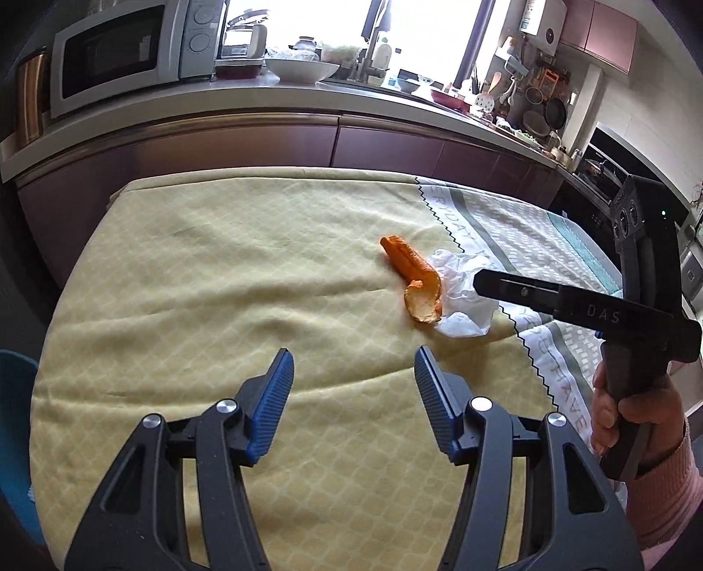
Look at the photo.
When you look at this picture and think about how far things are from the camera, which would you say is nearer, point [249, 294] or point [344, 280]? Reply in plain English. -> I'd say point [249, 294].
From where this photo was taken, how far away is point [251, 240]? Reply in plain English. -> Looks like 20.6 cm.
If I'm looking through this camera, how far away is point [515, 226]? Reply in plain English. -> 36.5 cm from the camera.
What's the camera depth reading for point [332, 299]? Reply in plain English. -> Roughly 18.5 cm from the viewpoint.
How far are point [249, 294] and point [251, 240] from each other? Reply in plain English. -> It's about 5.8 cm.
